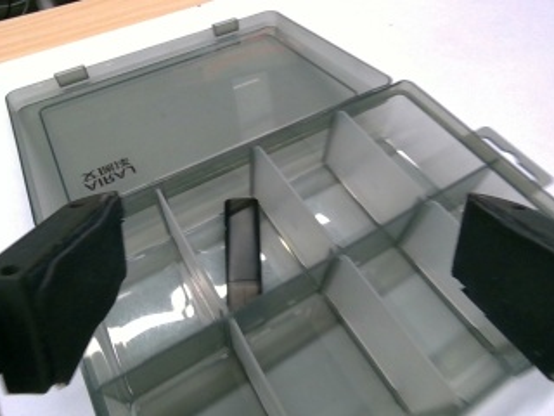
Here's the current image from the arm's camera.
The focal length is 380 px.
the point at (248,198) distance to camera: 19 cm
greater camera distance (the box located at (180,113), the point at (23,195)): the box located at (180,113)
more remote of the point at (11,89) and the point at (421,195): the point at (11,89)
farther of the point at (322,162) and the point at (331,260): the point at (322,162)
